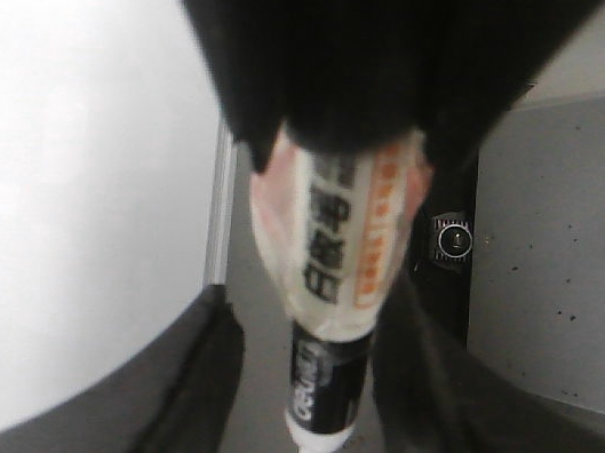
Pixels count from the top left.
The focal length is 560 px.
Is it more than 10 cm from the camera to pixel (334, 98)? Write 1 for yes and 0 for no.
0
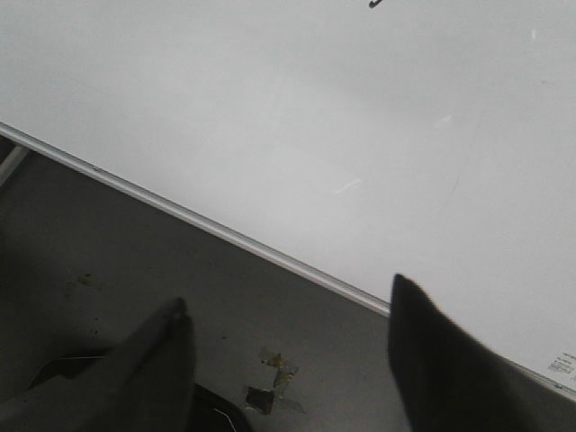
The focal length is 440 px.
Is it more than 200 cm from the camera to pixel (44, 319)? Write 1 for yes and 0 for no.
0
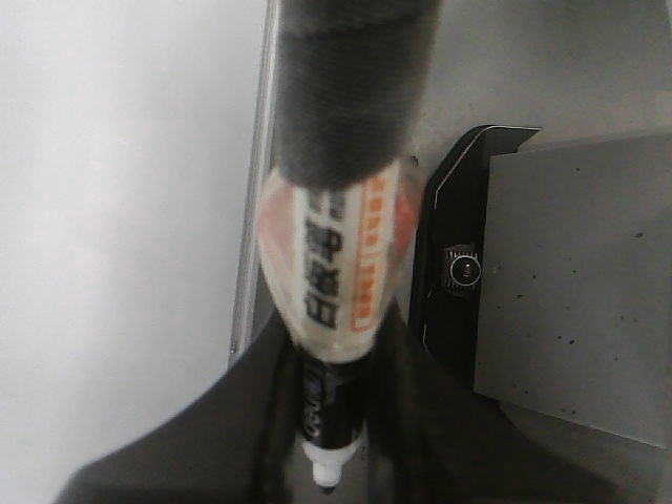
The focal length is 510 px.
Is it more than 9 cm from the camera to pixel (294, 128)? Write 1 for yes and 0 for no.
0
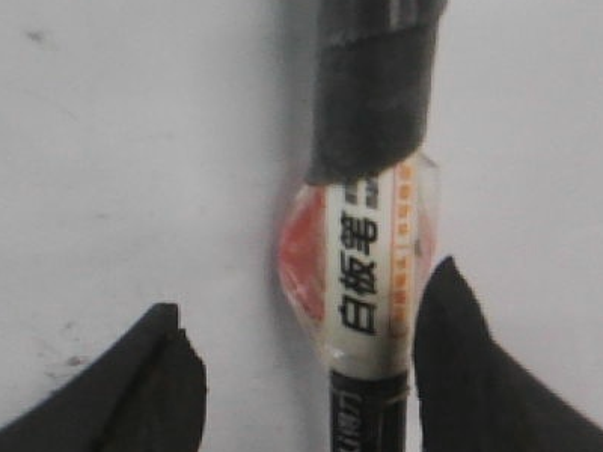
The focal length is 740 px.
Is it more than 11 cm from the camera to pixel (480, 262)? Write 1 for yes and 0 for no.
1
